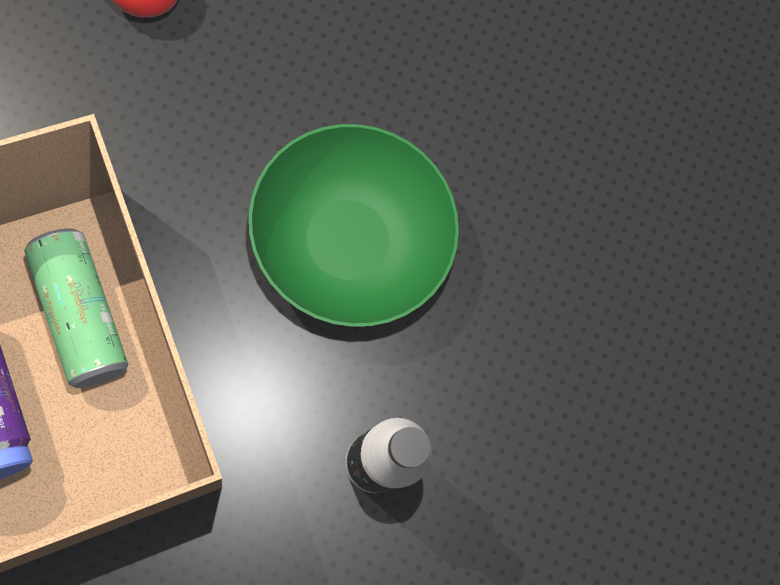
Operator: Please report the distance between the lens and the can @ [75, 308]. Measure in inches. Answer in a sentence.
Robot: Looking through the camera, the can @ [75, 308] is about 33.1 in away.
Operator: What distance is the spot at [75, 473] from the camera at? Measure in inches. Answer in a sentence.
Robot: In this image, the depth of the spot at [75, 473] is roughly 33.8 in.
Operator: distance from camera to the spot at [752, 279]? Measure in inches. Answer in a sentence.
Robot: The camera depth at the spot at [752, 279] is 40.0 in.
Operator: I want to know how far the bottle @ [388, 456] is from the camera. Measure in inches. Answer in a sentence.
Robot: The bottle @ [388, 456] has a depth from the camera of 29.7 in.
Operator: distance from camera to the bowl @ [353, 225]? Measure in inches. Answer in a sentence.
Robot: Measured from the camera, the bowl @ [353, 225] is 37.6 in away.
